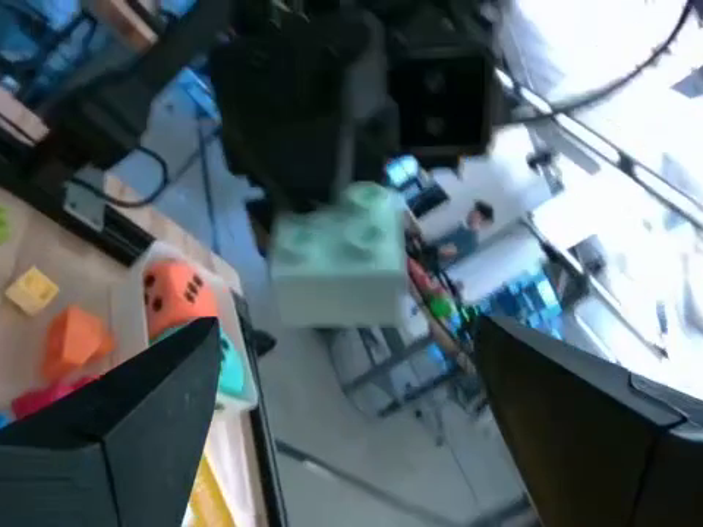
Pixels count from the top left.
### What's the camera depth reading for point (664,169) (metres)? No need to be exact. Use a full sentence.
Point (664,169) has a depth from the camera of 3.1 m.

### Is the orange die near (177,290) nearer the camera than point (377,368) is?
yep

### When you look at this photo, can you tell me which of the two, point (596,271) or point (237,85), is positioned farther away from the camera that took it? Use a full sentence.
Checking point (596,271) against point (237,85), the farther from the camera turns out to be point (596,271).

### Estimate the distance that separates the orange die near (177,290) and point (377,368). Give it in metres. No need to be exact. Use a full sentence.
The vector from the orange die near (177,290) to point (377,368) has a length of 3.2 m.

### Tell me how far into the scene point (652,264) sits, measured from the camera. Give it in metres. No need to be exact. Use a full sentence.
The photo places point (652,264) at a depth of 3.9 m.

### Point (538,148) is how far from the camera (metres)? No need to be exact. Use a full sentence.
Relative to the camera, point (538,148) sits at a depth of 4.2 m.

